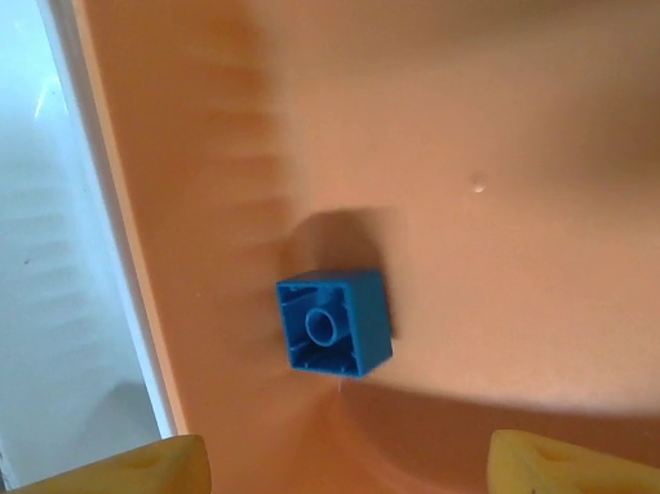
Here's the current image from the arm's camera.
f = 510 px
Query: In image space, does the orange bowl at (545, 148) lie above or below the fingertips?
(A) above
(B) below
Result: A
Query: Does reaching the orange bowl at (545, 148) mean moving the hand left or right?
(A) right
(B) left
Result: A
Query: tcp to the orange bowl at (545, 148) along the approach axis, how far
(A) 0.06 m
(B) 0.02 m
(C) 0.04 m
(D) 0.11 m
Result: A
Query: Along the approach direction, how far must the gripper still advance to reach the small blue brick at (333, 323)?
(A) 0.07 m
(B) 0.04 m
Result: A
